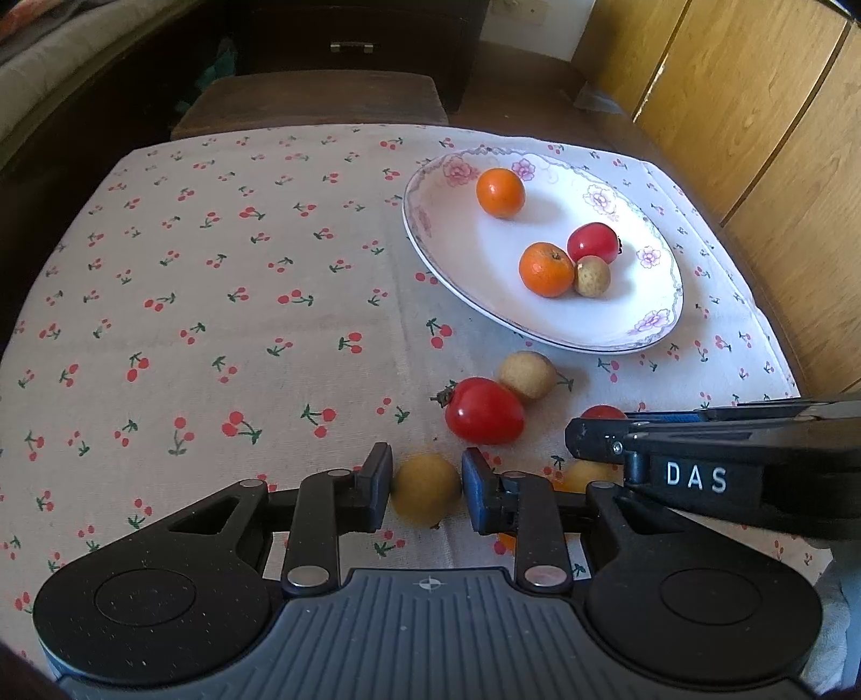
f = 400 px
<question>Of the dark drawer chest seen at <429, 37> and the cherry-print cloth seen at <237, 312>, which sits deeper in the scene?</question>
<answer>the dark drawer chest</answer>
<question>Of the dark wooden stool seen at <294, 98> and the matte tan round fruit seen at <425, 484>, which lies nearer to the camera?</question>
<answer>the matte tan round fruit</answer>
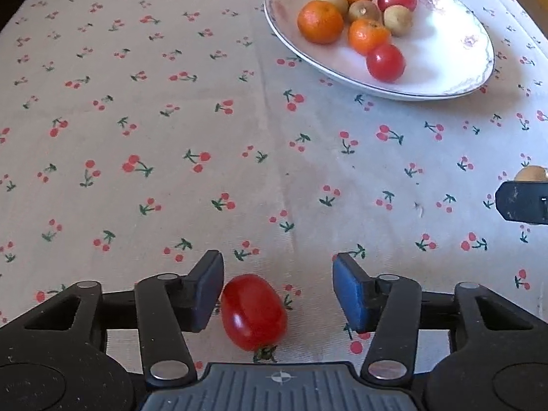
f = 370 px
<question>Of the red tomato seen at <252, 310> and the white floral plate seen at <447, 50>, which sits deeper in the scene?</question>
<answer>the white floral plate</answer>
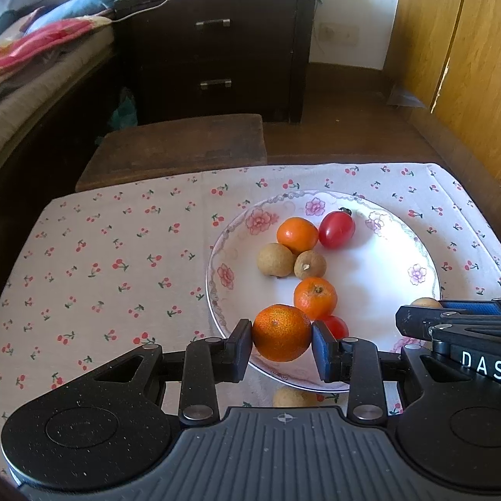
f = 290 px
<question>Of the orange seen at <280, 329> and the cherry-print cloth seen at <108, 272>, which sits deeper in the scene?</question>
<answer>the cherry-print cloth</answer>
